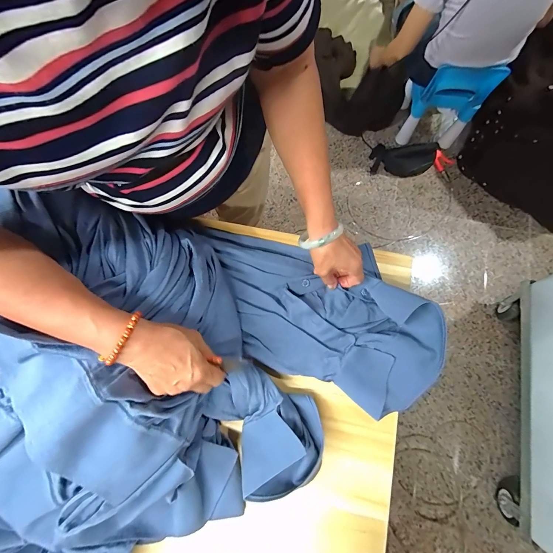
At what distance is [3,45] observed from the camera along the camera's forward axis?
0.155 meters

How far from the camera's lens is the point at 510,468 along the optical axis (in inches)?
40.50

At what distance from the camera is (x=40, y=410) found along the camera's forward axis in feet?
1.022

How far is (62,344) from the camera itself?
31.9 centimetres

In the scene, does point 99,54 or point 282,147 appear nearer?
point 99,54

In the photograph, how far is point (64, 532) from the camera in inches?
11.96

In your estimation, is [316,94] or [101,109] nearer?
[101,109]

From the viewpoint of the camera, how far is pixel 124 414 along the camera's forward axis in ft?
1.070

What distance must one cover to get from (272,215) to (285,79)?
950 millimetres

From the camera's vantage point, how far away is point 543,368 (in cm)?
97.2

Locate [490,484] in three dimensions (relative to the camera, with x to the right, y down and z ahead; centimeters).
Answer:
(77.4, 75.0, 102.9)

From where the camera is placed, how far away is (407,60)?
1125 mm

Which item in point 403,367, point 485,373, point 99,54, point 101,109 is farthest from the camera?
point 485,373

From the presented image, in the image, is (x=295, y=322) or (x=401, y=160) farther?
(x=401, y=160)

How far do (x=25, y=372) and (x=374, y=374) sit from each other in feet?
1.514

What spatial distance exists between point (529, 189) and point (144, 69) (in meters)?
1.490

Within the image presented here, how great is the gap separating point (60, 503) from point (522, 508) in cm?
125.0

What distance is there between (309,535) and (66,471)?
35.3 cm

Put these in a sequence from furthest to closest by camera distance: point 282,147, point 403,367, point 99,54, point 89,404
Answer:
point 403,367
point 282,147
point 89,404
point 99,54

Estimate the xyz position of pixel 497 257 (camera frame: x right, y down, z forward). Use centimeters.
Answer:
(96.3, -8.3, 123.9)

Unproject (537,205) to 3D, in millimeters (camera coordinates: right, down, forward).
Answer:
(1082, -295, 1181)

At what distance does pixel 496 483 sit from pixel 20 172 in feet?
5.019

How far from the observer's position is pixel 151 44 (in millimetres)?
197
